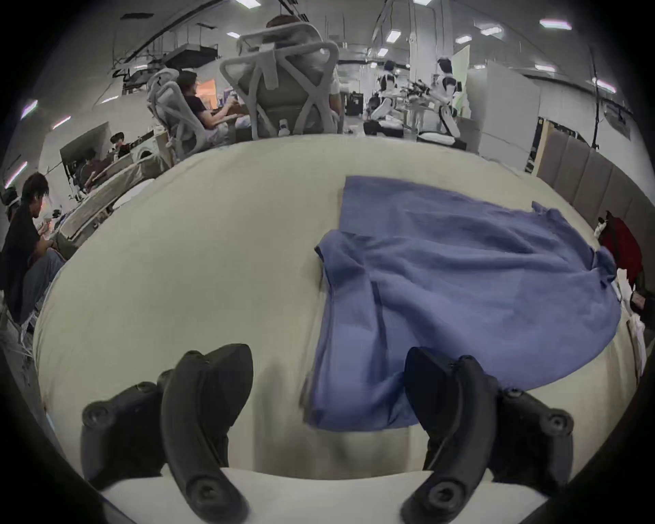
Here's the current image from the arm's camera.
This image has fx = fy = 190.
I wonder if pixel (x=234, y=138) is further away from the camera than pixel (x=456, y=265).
yep
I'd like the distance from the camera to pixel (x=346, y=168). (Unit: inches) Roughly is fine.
I'd say 14 inches.
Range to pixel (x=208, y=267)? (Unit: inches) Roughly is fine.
Depth: 7 inches.
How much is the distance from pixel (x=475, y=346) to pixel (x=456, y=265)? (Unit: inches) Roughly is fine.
Roughly 4 inches in a straight line.
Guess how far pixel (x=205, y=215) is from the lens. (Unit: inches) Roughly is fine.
Around 10 inches.
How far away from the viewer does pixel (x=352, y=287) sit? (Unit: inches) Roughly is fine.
Roughly 7 inches from the viewpoint.
